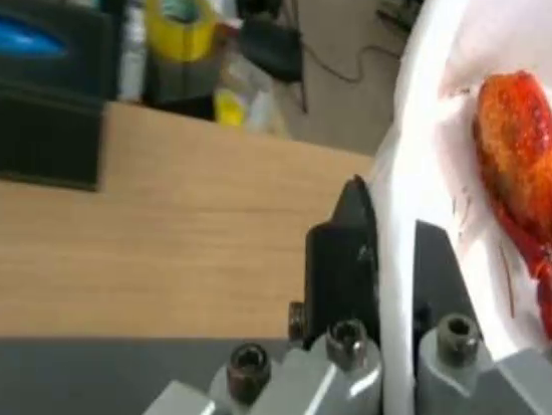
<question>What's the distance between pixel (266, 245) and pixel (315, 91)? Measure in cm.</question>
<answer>Going straight from pixel (266, 245) to pixel (315, 91) covers 161.7 cm.</answer>
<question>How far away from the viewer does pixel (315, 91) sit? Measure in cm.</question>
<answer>Pixel (315, 91) appears at a camera distance of 215.0 cm.</answer>
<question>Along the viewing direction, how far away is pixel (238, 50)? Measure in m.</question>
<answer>The camera sees pixel (238, 50) at a depth of 1.846 m.</answer>
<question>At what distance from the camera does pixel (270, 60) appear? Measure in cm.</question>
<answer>From the viewpoint of this photo, pixel (270, 60) is 194.4 cm away.</answer>
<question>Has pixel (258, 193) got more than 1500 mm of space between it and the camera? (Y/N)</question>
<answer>N</answer>
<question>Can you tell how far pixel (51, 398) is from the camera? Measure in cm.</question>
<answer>The estimated depth of pixel (51, 398) from the camera is 43.1 cm.</answer>
